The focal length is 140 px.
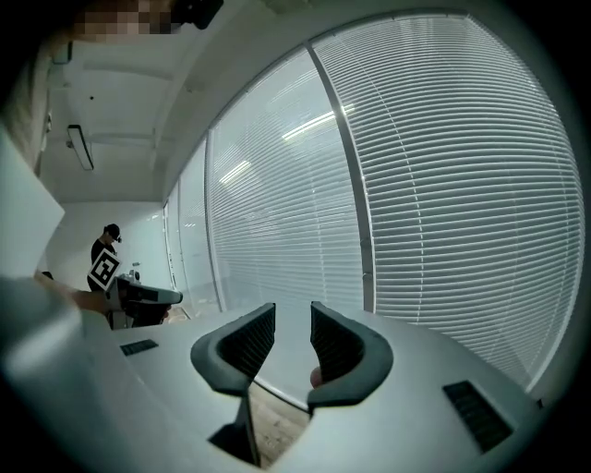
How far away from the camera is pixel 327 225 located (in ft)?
1.648

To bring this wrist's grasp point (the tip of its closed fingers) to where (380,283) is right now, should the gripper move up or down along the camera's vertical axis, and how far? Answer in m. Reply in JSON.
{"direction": "down", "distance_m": 0.101}

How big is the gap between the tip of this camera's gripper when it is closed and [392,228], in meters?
0.415

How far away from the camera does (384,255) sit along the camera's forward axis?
394 millimetres

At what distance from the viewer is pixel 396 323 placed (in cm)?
36.5

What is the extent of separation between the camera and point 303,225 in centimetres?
56.1

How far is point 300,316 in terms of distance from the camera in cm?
59.2

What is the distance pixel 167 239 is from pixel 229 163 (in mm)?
3153

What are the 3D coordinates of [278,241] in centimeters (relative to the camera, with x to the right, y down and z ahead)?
(-7.7, 2.6, 63.9)

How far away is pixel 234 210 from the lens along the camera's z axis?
82.6cm

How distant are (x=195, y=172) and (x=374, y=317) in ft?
5.938

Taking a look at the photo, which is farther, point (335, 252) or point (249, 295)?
point (249, 295)

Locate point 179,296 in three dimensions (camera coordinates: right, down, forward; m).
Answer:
(-0.227, 0.118, 0.216)

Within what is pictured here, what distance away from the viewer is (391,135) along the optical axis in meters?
0.344

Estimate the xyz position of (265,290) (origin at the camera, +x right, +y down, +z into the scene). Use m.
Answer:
(-0.158, 0.293, 0.713)

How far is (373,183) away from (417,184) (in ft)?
0.452

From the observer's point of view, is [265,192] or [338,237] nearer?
[338,237]

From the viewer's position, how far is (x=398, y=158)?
346 mm

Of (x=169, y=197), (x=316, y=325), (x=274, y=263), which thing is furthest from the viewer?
(x=169, y=197)

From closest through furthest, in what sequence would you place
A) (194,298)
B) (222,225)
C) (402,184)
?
(402,184) → (222,225) → (194,298)

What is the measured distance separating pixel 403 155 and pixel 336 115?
28.7 centimetres

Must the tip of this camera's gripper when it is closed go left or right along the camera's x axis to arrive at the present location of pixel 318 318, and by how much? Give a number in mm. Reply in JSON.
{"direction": "right", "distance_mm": 23}

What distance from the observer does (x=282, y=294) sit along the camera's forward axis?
25.44 inches

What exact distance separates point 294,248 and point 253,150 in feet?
1.959

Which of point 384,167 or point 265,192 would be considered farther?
point 265,192

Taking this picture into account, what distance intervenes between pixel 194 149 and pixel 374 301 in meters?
2.062

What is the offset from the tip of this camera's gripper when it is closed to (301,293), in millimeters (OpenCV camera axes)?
(35, 197, 476)
